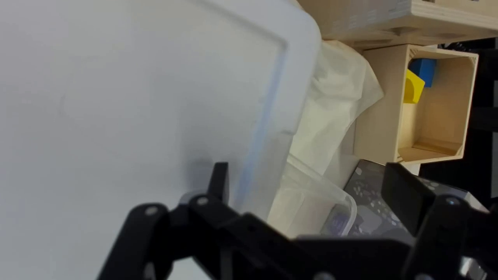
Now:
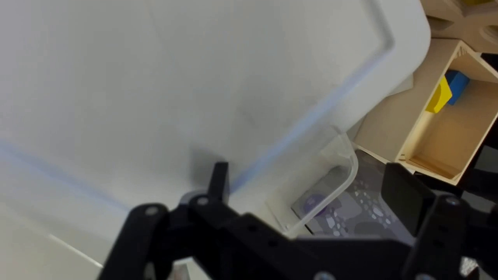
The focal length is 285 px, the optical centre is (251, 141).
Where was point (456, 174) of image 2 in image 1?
[458, 148]
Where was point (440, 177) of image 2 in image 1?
[443, 157]
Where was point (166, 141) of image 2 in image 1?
hidden
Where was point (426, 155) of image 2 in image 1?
[426, 137]
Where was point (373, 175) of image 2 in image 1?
[377, 180]
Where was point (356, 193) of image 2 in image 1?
[372, 204]
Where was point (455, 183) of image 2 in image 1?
[460, 157]
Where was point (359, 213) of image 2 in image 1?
[380, 223]
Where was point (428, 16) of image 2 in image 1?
[371, 38]
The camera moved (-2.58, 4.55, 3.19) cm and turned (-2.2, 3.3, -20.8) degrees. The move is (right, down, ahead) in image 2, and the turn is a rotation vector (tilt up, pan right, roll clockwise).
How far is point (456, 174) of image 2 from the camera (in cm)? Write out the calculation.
Match in image 1: (458, 148)
Lens distortion: small
Without the rotation = (458, 148) rotated by (2.2, -3.3, 20.8) degrees = (420, 204)
Disparity in x = 420 - 456 = -36 px
Pixels from centre = 420 - 251 = 169 px
Depth = (focal length * move right - pixels from centre * move ahead) / disparity = (285 * (-2.58) - 169 * 3.19) / (-36) = (-735.3 - 539.11) / (-36) = -1274.41 / (-36) = 35.4 cm
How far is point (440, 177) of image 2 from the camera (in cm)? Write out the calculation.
Match in image 1: (443, 157)
Lens distortion: small
Without the rotation = (443, 157) rotated by (2.2, -3.3, 20.8) degrees = (404, 207)
Disparity in x = 404 - 440 = -36 px
Pixels from centre = 404 - 251 = 153 px
Depth = (focal length * move right - pixels from centre * move ahead) / disparity = (285 * (-2.58) - 153 * 3.19) / (-36) = (-735.3 - 488.07) / (-36) = -1223.37 / (-36) = 34.0 cm
